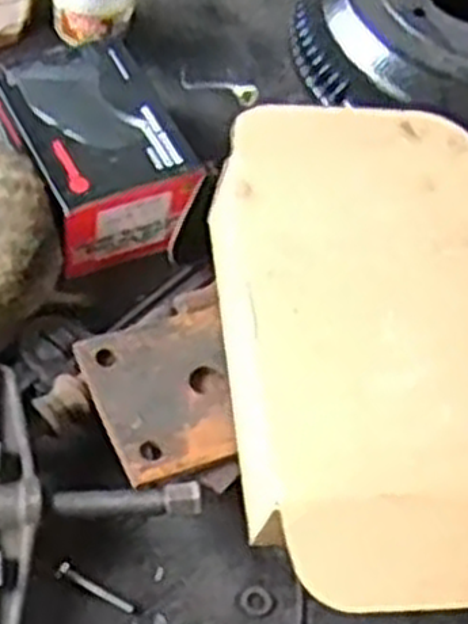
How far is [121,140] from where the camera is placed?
80.9 centimetres

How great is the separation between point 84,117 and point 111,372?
8.93 inches

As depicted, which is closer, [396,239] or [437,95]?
[396,239]

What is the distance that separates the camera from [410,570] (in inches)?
23.37

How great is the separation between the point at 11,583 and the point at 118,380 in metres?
0.168

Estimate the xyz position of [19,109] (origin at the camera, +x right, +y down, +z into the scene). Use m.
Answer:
(-0.174, -0.163, 0.819)

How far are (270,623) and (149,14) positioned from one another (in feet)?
2.027

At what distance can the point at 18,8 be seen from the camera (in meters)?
0.941

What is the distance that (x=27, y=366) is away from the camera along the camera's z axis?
0.746 metres

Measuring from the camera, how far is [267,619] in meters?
0.677

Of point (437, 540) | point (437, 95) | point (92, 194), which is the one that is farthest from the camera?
point (437, 95)

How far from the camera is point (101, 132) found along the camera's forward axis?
0.813 m

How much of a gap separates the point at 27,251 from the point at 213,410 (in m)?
0.181

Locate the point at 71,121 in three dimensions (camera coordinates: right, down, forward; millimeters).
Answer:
(-132, -153, 817)

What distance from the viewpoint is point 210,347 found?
29.49 inches

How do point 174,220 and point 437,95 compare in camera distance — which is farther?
point 437,95

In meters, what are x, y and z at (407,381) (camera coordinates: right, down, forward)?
(0.113, 0.046, 0.656)

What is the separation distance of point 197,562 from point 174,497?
64 mm

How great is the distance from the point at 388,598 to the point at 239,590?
0.458 feet

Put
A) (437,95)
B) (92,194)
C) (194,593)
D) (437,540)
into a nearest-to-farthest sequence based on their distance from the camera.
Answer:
(437,540)
(194,593)
(92,194)
(437,95)

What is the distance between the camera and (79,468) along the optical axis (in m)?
0.737

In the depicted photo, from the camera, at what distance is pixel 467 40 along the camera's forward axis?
92.8 centimetres

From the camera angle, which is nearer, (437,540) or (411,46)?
(437,540)
